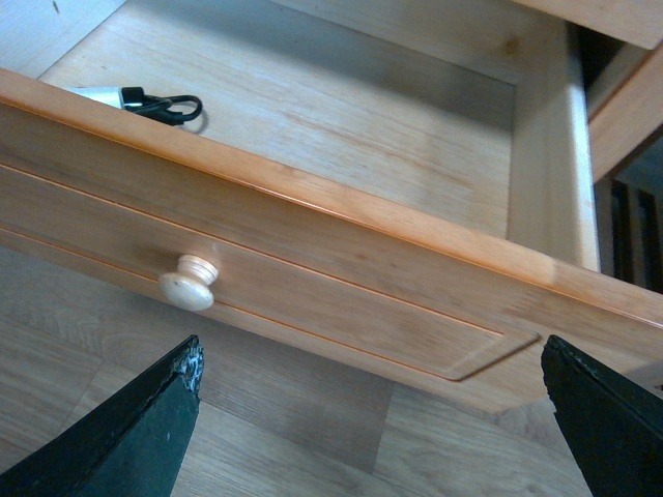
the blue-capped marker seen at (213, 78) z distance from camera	No blue-capped marker in this image
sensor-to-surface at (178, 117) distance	27.7 centimeters
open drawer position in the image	(342, 223)
